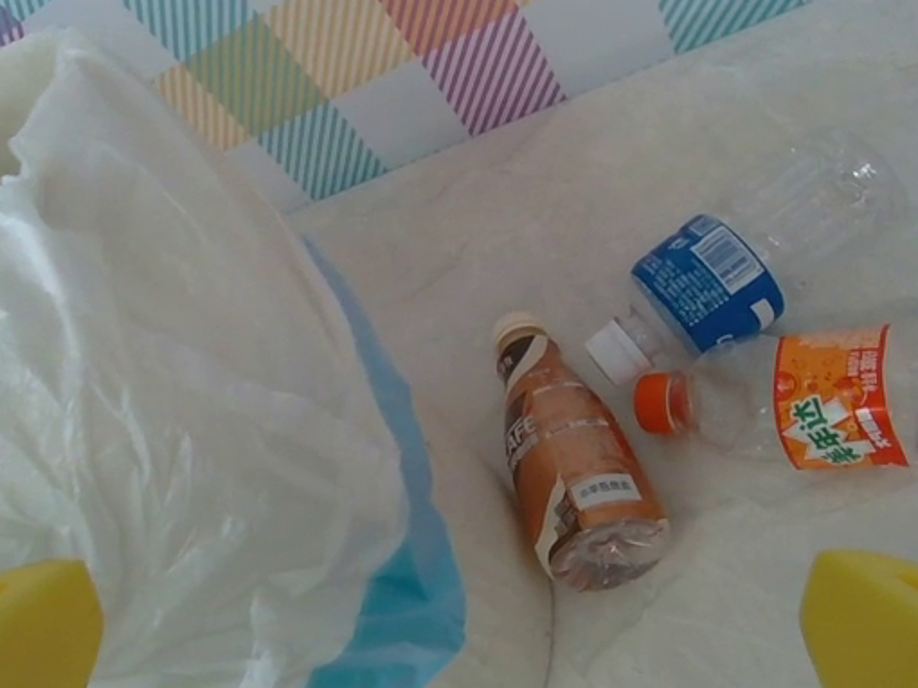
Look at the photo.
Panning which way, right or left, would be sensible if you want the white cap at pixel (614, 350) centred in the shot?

right

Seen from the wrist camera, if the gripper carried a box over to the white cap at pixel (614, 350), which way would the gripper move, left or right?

right

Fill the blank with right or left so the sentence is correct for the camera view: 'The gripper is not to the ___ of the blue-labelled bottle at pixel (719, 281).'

right

